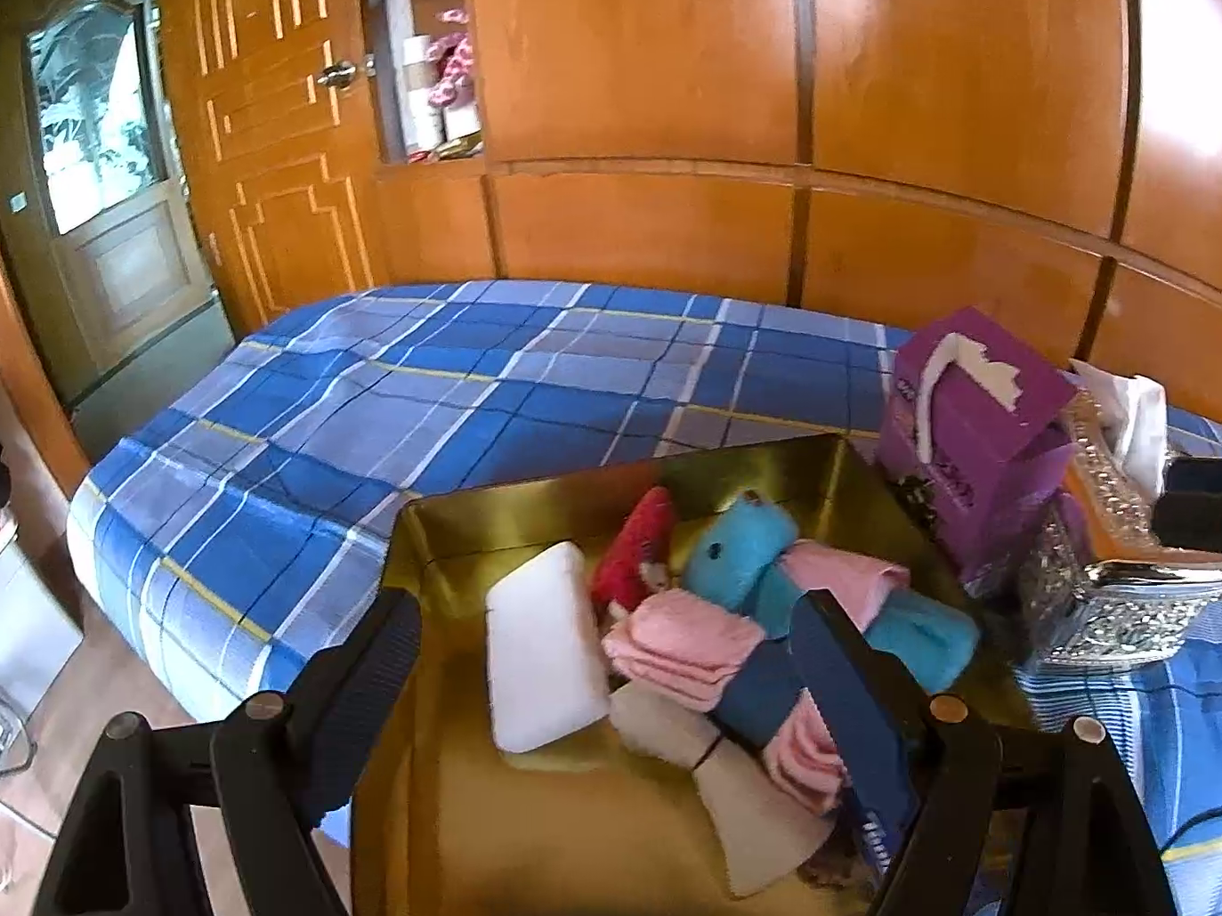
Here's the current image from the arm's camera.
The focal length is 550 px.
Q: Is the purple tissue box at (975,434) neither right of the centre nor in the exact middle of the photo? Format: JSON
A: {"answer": "no"}
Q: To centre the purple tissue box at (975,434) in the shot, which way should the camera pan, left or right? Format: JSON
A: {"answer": "right"}
